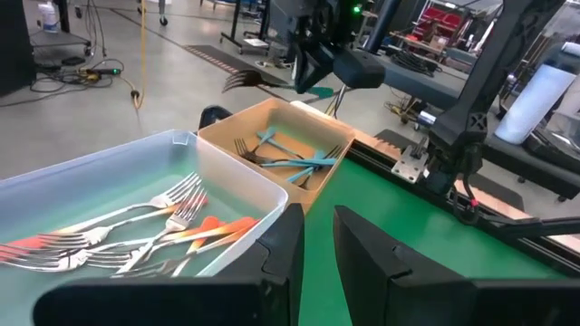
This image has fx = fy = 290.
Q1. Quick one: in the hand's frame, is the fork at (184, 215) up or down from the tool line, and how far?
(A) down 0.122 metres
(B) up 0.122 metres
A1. A

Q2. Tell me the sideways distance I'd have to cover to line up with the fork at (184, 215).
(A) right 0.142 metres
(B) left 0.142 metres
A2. B

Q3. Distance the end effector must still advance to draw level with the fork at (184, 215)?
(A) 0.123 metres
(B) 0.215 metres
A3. B

